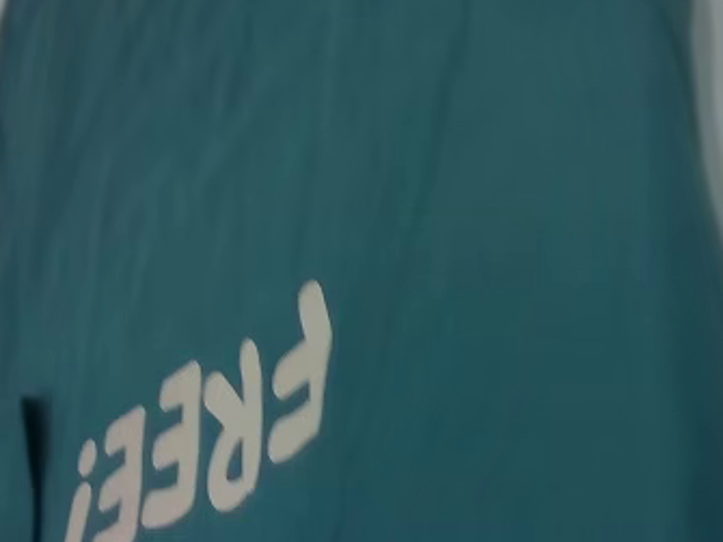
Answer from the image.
closest between the surface at [249, 5] and the surface at [478, 175]:
the surface at [478, 175]
real distance the surface at [249, 5] to the surface at [557, 74]:
20.0 centimetres
the surface at [83, 348] distance to camera:
52.4 centimetres
straight-line distance the surface at [216, 104] to the surface at [208, 277]:
7.2 centimetres
deeper object, the surface at [141, 463] vs the surface at [557, 74]:
the surface at [141, 463]
measured distance the surface at [83, 348] to the surface at [141, 463]:
9.5 centimetres
the surface at [216, 104] depth from viewpoint:
48.1 centimetres
